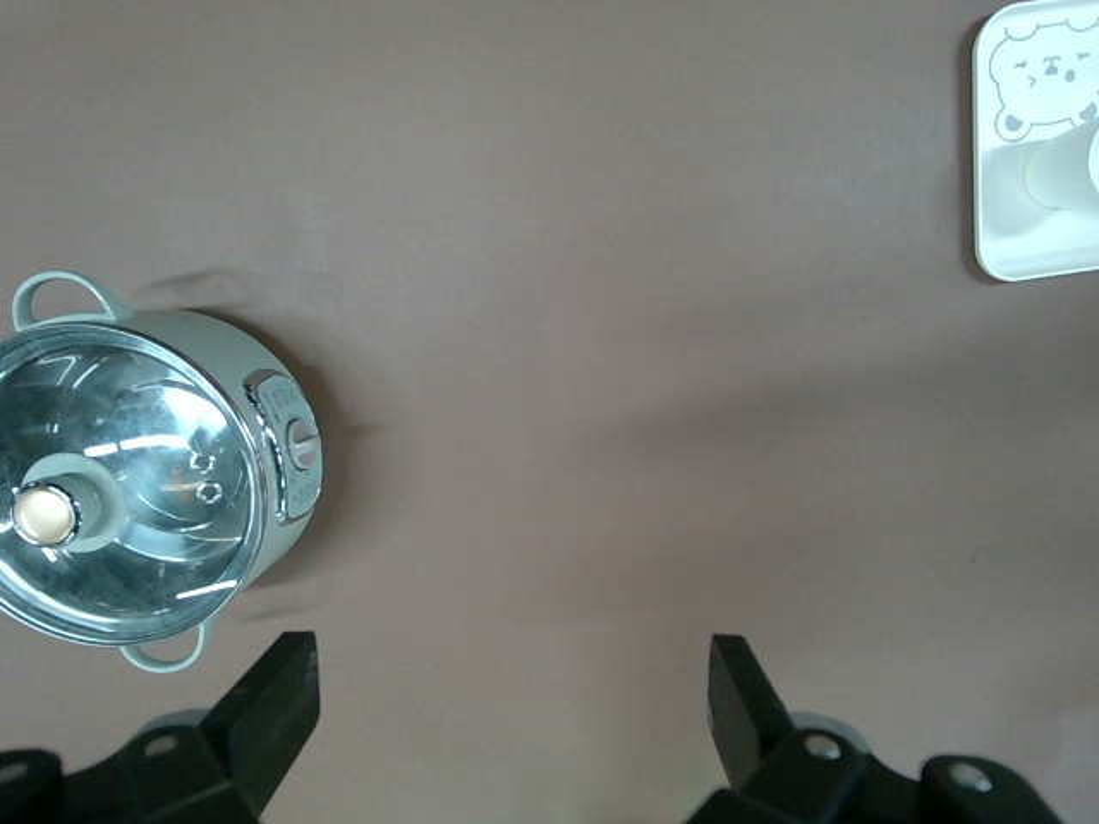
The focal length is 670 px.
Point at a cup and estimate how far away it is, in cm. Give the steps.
Pixel: (1062, 167)
Edge pixels: (1062, 134), (1062, 208)
Size in the image = 208 − 134 = 74 px
Real size ≈ 6.0 cm
Depth = focal length × real size / size in the image = 670 × 6.0 / 74 = 54.3 cm
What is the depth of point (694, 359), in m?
0.596
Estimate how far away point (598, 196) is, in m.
0.570
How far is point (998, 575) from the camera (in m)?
0.636
